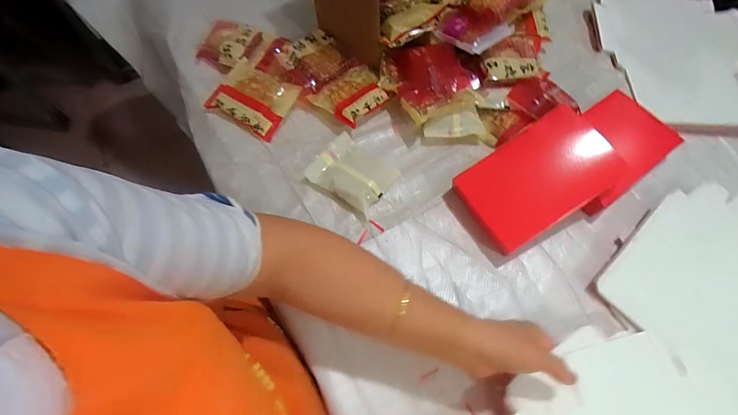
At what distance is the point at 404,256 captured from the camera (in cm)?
51.1

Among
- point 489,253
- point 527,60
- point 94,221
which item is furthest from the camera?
point 527,60

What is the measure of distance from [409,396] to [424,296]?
0.15 meters

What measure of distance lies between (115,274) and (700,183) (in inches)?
28.43

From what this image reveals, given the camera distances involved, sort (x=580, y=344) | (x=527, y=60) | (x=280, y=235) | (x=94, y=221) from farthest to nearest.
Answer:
(x=527, y=60) > (x=580, y=344) > (x=280, y=235) > (x=94, y=221)

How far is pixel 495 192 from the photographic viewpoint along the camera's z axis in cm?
53.9

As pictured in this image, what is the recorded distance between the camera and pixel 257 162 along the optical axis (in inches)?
23.06

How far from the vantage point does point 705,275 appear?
482 mm

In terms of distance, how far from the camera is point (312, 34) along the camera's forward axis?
646mm

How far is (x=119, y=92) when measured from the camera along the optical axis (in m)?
1.59

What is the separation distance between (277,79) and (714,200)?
2.267 ft

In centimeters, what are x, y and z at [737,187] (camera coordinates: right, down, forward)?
(54.0, -2.9, 53.7)

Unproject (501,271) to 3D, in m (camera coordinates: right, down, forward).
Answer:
(0.184, 0.090, 0.511)

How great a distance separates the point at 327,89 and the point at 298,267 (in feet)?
1.27

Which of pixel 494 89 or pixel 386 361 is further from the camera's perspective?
pixel 494 89

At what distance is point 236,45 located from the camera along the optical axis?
65.4 cm

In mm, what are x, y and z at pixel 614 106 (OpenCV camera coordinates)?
(387, -159, 578)

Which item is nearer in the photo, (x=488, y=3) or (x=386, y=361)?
(x=386, y=361)

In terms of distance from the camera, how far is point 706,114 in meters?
0.62

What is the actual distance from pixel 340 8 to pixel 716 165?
67.5 cm

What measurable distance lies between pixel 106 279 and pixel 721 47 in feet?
3.19

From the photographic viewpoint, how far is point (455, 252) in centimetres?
52.3

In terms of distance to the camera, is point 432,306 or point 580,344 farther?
point 580,344
